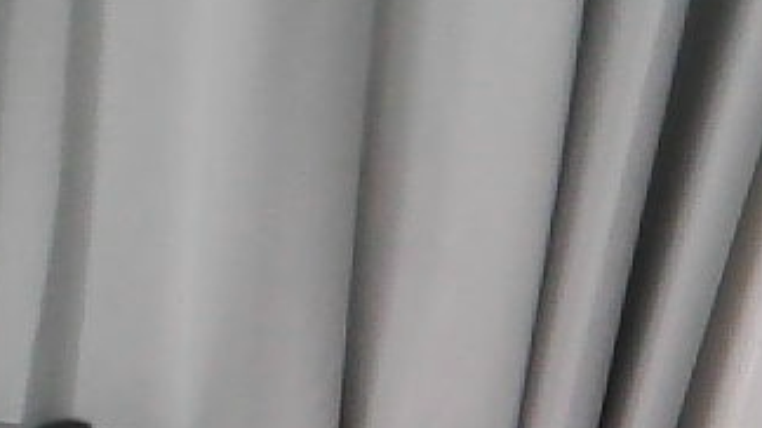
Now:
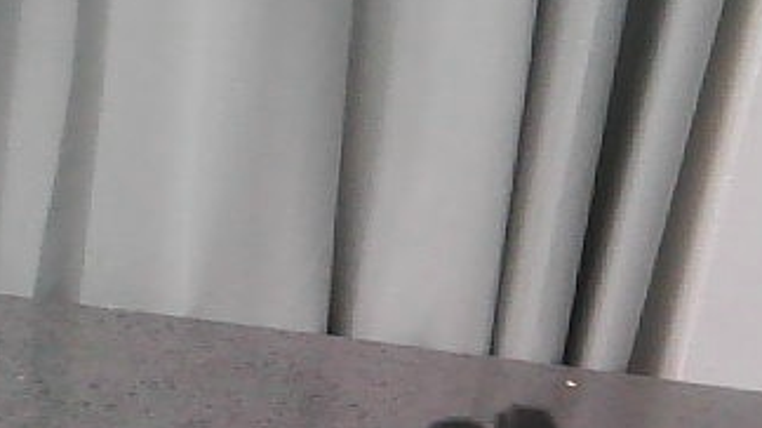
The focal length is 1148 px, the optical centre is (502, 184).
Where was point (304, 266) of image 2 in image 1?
[313, 391]
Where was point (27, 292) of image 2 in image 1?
[16, 418]
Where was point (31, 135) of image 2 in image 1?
[19, 251]
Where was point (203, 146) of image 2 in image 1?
[205, 269]
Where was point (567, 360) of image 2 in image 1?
out of view
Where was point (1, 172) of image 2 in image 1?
out of view
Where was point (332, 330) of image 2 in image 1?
out of view
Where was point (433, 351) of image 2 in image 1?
out of view
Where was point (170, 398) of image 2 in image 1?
out of view
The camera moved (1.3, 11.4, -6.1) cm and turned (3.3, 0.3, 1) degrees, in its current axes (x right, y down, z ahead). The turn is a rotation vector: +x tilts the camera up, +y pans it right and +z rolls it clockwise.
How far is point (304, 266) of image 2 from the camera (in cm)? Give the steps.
Match in image 1: (313, 391)
Lens distortion: small
Without the rotation = (313, 391) rotated by (-3.3, -0.3, -1) degrees = (309, 464)
Disparity in y = 464 − 266 = 198 px
Pixels from centre = 464 − 184 = 280 px
Depth = (focal length × move down − pixels from centre × move ahead) ÷ disparity = (1148 × 11.4 − 280 × (-6.1)) ÷ 198 = (13087.2 − (-1708)) ÷ 198 = 14795.2 ÷ 198 = 74.7 cm
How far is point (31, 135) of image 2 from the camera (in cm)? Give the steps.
Match in image 1: (19, 251)
Lens distortion: small
Without the rotation = (19, 251) rotated by (-3.3, -0.3, -1) degrees = (11, 326)
Disparity in y = 326 − 135 = 191 px
Pixels from centre = 326 − 184 = 142 px
Depth = (focal length × move down − pixels from centre × move ahead) ÷ disparity = (1148 × 11.4 − 142 × (-6.1)) ÷ 191 = (13087.2 − (-866.2)) ÷ 191 = 13953.4 ÷ 191 = 73.1 cm
